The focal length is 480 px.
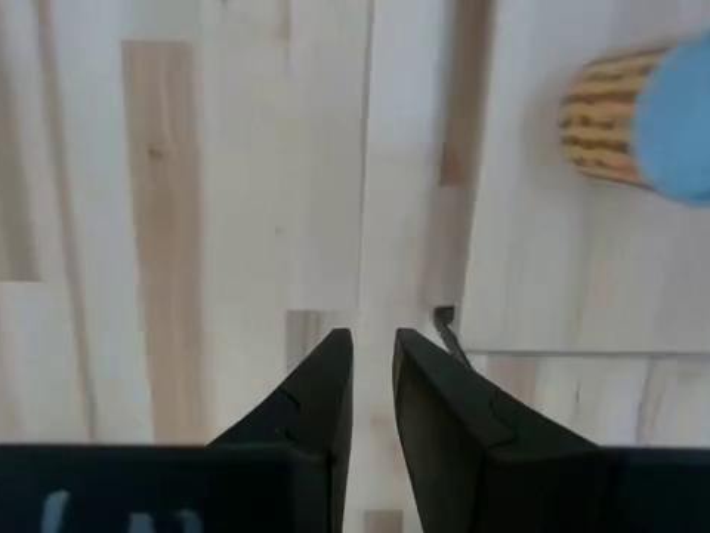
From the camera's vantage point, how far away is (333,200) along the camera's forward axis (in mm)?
281

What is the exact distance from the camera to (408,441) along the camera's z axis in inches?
3.58

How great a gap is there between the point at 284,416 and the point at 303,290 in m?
0.233

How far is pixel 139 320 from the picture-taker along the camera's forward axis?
0.968 ft

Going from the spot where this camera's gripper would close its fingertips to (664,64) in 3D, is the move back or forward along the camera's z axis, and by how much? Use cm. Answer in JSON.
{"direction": "forward", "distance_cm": 7.1}

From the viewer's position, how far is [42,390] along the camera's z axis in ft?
1.001

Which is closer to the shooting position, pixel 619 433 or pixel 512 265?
pixel 512 265

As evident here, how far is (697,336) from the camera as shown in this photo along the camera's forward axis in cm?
27.4

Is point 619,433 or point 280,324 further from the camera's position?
point 619,433

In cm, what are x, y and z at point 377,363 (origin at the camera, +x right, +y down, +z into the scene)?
(1.5, 6.4, 31.7)

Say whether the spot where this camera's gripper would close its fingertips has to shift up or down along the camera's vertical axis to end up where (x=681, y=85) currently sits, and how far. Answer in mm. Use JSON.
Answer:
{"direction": "up", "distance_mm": 85}

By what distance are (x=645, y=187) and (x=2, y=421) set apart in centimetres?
39.9

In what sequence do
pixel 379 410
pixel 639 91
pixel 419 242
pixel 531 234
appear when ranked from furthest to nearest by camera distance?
pixel 379 410 → pixel 419 242 → pixel 531 234 → pixel 639 91

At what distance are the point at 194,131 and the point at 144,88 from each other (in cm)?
3.4

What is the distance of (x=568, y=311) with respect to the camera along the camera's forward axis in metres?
0.264

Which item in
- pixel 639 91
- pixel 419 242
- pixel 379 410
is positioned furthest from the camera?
pixel 379 410

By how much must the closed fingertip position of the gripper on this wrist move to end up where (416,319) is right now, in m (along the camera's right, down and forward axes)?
(0.034, 0.014, 0.199)

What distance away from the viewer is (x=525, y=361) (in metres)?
0.324

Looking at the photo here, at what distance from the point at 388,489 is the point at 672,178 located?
27.1 centimetres

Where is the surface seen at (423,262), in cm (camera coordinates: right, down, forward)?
(4.2, -0.2, 29.7)

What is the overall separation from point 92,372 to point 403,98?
0.259m

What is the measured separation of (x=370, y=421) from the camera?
33.1 cm

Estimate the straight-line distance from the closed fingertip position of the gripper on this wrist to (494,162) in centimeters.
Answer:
15.9

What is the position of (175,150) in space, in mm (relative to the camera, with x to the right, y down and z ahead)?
(-101, -65, 265)

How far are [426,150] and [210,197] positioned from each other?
12.7 cm

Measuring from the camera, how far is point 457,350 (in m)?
0.271

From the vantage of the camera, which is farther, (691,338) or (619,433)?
(619,433)
